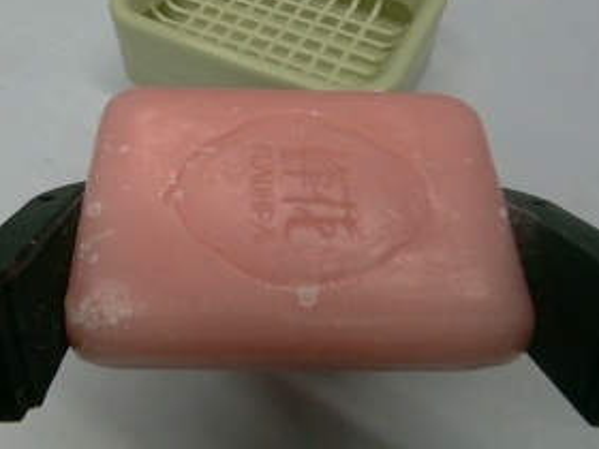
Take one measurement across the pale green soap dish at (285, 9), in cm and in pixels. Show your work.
Real size ≈ 12.5 cm
Edges: (109, 7), (439, 16)
Size in the image = √((439 - 109)² + (16 - 7)²) = 330 px
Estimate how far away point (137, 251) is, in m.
0.073
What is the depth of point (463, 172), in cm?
8.1
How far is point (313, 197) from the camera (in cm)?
7.7
